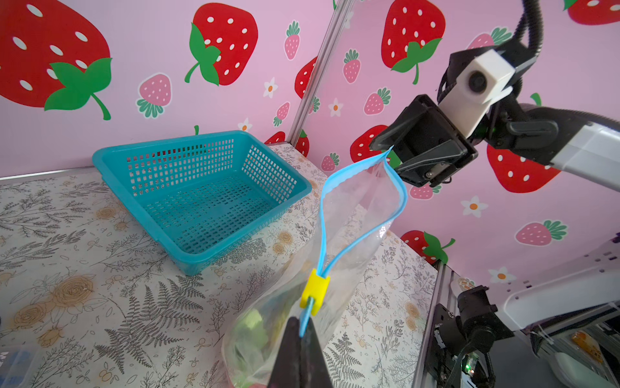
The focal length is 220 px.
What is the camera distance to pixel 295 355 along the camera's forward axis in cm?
7.1

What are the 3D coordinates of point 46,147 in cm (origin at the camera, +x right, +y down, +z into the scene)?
(-47.8, -10.0, 40.7)

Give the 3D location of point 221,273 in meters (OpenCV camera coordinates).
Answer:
(-0.150, 0.123, 0.410)

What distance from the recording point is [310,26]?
2.260ft

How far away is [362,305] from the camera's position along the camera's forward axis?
48.7 centimetres

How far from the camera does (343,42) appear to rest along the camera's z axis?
2.471 feet

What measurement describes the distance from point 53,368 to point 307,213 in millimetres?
519

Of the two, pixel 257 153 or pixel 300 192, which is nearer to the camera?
pixel 300 192

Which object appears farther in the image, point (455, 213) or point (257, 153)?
point (455, 213)

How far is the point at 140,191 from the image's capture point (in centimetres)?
43.7

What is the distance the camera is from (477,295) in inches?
16.92

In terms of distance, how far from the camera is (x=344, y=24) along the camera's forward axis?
73.5cm

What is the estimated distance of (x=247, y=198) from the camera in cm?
57.7

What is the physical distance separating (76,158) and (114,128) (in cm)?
9.2

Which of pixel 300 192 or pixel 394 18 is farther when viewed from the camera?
pixel 394 18

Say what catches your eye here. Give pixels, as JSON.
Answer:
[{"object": "zipper", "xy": [324, 246]}]

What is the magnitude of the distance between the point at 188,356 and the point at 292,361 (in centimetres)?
32.4

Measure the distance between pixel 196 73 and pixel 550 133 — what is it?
652mm
